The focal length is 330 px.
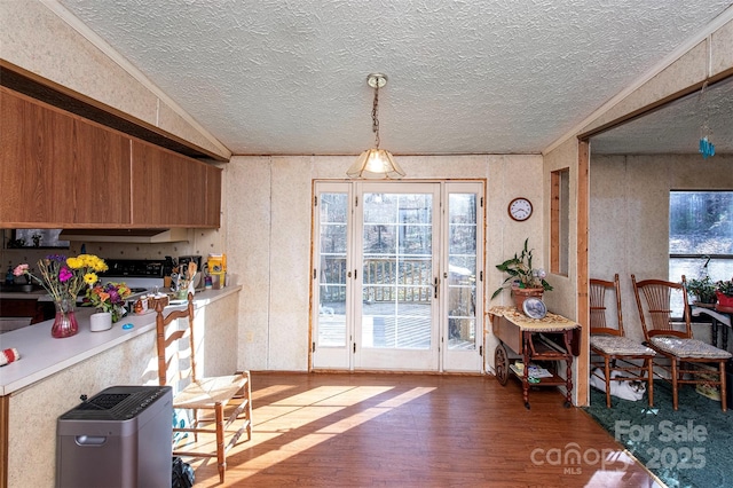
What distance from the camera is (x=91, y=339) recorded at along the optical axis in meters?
1.78

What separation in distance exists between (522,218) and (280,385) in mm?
3129

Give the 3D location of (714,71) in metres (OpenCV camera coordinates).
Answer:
(1.73, -0.86, 1.62)

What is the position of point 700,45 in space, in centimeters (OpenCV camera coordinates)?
(172, -102, 168)

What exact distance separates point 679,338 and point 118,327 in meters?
4.84

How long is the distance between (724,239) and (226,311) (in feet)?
18.0

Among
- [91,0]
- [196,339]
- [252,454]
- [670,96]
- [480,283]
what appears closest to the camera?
[91,0]

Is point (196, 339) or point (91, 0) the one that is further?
point (196, 339)

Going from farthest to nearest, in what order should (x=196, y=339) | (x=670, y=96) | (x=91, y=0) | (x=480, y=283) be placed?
(x=480, y=283)
(x=196, y=339)
(x=670, y=96)
(x=91, y=0)

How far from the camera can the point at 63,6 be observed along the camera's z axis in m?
1.55

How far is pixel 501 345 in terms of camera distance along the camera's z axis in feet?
11.4

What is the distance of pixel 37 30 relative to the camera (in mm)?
1486

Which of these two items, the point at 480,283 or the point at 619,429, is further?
the point at 480,283

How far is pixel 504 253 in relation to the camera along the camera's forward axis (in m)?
3.60

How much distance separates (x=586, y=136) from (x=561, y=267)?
133 cm

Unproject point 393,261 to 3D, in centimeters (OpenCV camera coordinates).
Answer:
(30, 20, 366)

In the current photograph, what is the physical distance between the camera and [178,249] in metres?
3.68

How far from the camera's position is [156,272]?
3457mm

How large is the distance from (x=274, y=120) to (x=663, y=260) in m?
4.33

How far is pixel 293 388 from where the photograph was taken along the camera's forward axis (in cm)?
325

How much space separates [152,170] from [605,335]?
15.0 feet

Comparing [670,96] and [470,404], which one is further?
[470,404]

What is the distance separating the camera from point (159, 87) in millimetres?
2299
